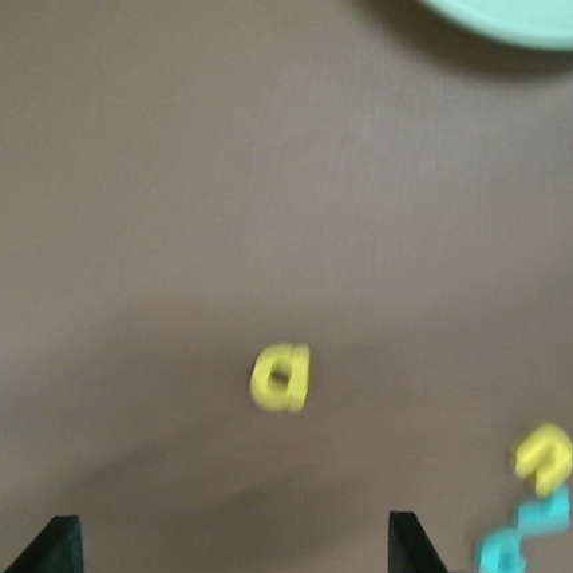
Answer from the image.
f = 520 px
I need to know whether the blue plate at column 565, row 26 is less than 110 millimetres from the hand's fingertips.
no
